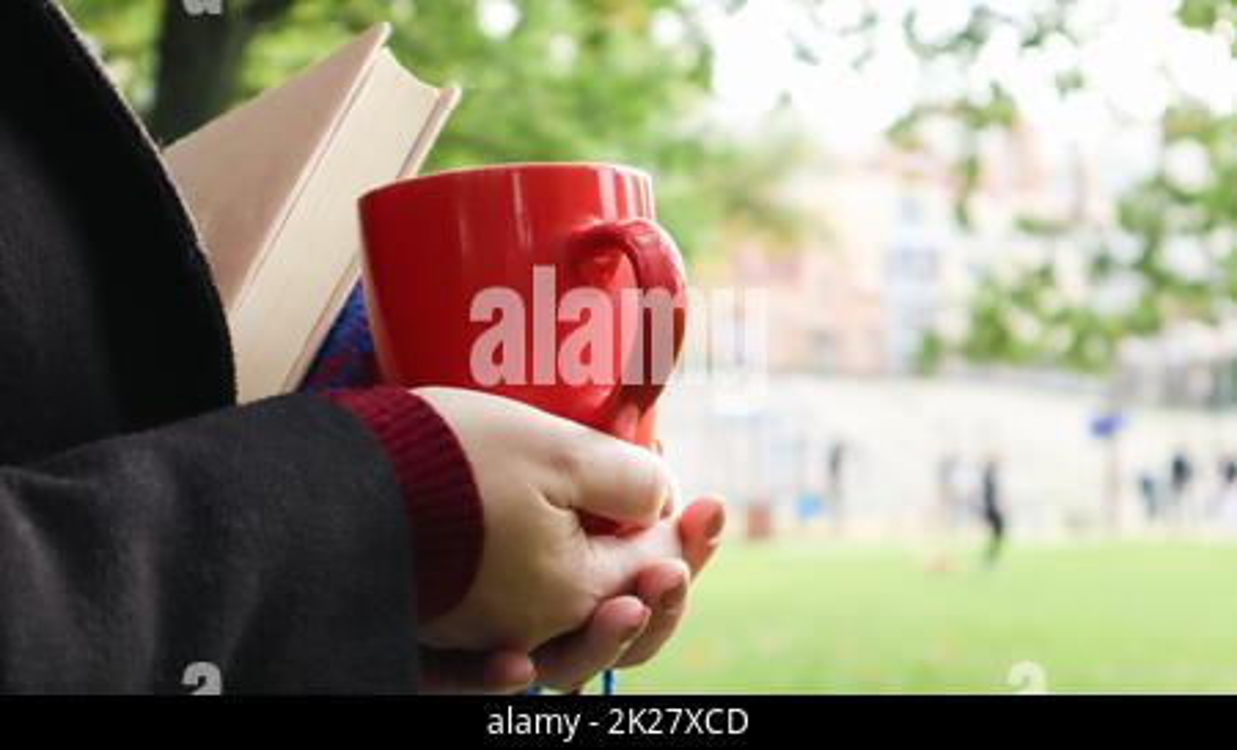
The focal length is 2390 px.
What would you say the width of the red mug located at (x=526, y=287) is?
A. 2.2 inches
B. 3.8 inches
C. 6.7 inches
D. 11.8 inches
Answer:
B
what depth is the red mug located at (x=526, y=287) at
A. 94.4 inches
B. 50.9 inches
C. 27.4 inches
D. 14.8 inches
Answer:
C
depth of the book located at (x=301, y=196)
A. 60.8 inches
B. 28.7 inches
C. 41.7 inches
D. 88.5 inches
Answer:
B
